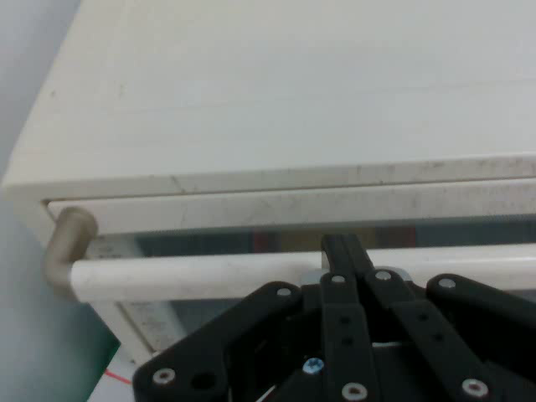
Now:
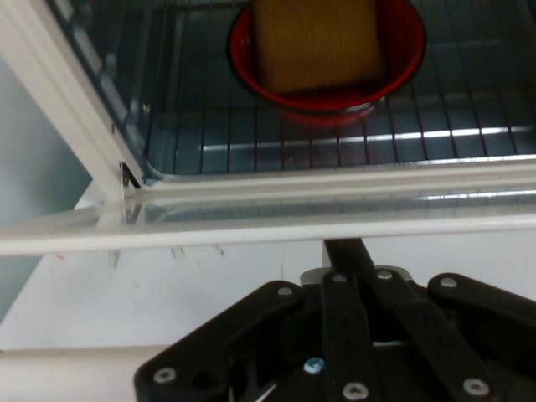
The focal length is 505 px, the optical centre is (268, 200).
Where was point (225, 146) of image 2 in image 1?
hidden
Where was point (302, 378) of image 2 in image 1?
on the gripper
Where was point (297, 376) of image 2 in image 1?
on the gripper
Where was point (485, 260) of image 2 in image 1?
out of view
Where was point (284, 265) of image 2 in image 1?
out of view
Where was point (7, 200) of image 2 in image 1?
[45, 346]
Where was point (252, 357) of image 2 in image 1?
on the gripper
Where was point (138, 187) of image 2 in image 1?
hidden
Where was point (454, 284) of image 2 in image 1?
on the gripper
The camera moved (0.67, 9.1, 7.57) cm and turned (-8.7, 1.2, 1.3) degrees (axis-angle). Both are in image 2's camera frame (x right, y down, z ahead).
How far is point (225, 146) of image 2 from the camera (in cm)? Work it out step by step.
In image 1: hidden, so can't triangulate
Depth by eye ≈ 44.1 cm
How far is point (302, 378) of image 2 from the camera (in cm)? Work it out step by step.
In image 1: it moves with the camera, so can't triangulate
Depth by eye ≈ 10.8 cm
